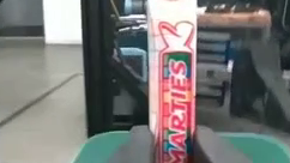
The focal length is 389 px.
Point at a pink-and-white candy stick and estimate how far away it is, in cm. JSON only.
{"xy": [176, 61], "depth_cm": 9.9}
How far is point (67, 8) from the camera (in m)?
5.25
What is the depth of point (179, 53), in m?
0.10
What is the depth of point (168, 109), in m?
0.10
